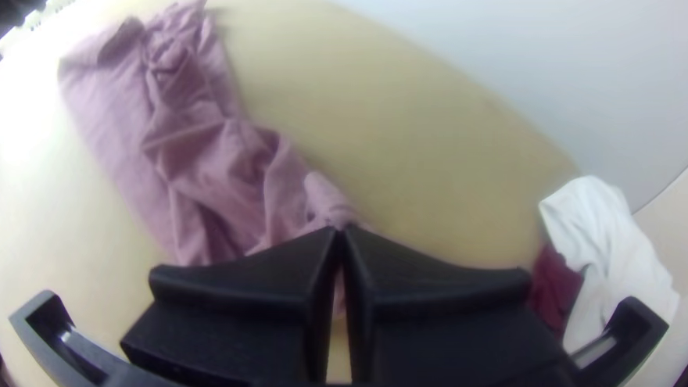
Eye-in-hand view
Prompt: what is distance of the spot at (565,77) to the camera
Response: 13.5 inches

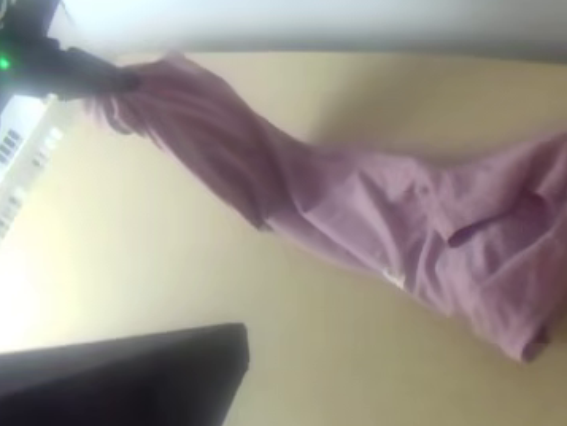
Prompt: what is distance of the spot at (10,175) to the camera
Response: 34.4 inches

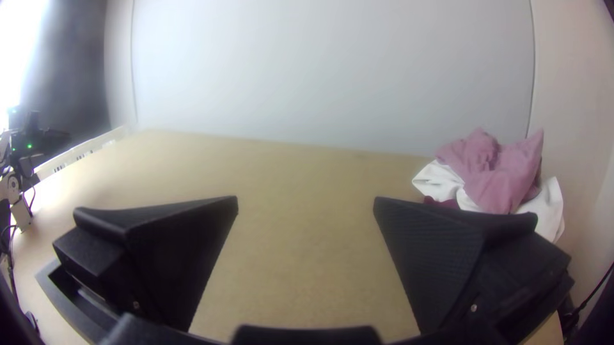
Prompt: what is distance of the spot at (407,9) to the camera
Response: 18.9 inches

